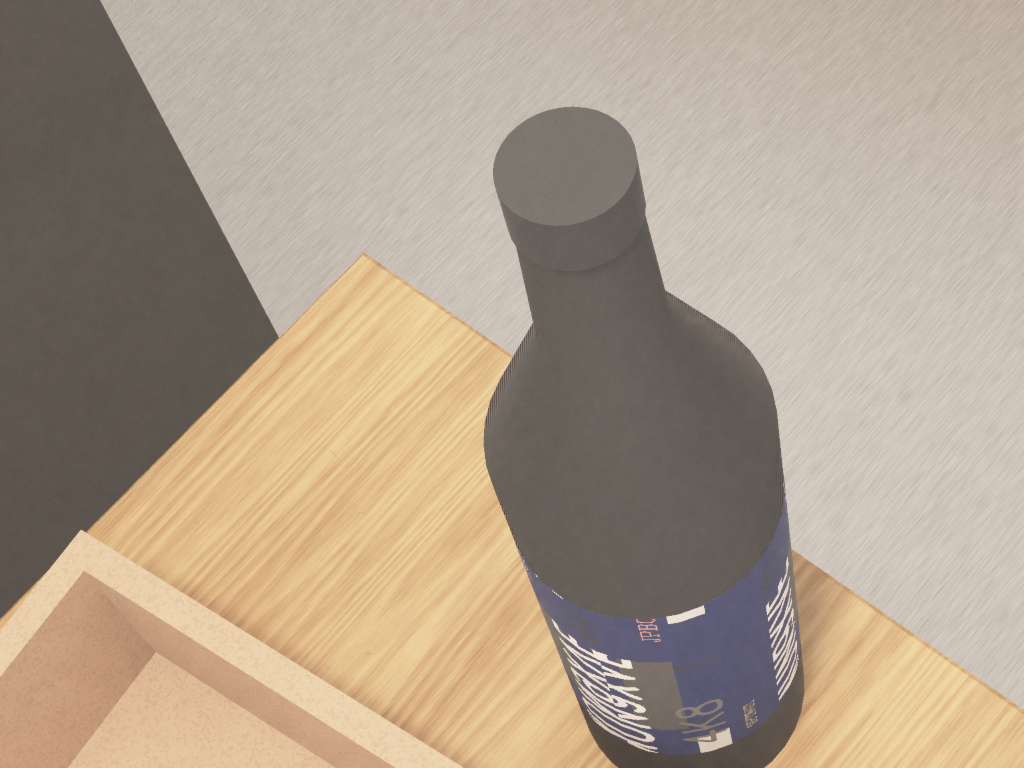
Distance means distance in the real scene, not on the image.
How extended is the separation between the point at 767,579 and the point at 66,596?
23.8 cm

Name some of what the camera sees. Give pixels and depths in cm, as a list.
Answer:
- bottle [640, 470]: 45.8 cm

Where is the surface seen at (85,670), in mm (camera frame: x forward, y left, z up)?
(656, 145, -98)

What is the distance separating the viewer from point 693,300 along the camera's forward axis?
1.839 meters

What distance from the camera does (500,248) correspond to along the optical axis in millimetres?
1907

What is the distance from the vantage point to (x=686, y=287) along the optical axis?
184.8cm

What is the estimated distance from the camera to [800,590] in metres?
0.663

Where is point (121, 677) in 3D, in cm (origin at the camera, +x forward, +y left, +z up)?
(67.8, 13.8, -10.3)

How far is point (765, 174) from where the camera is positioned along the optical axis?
1.897 metres

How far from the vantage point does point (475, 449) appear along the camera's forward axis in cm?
71.2

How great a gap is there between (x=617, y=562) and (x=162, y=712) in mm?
261

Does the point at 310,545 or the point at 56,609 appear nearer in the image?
the point at 56,609

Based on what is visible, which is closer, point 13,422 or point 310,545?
point 310,545

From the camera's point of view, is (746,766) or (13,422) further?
(13,422)

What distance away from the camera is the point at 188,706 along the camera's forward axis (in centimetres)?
67.7

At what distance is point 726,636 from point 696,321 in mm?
108

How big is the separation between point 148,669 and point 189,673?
16 millimetres

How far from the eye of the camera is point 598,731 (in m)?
0.620
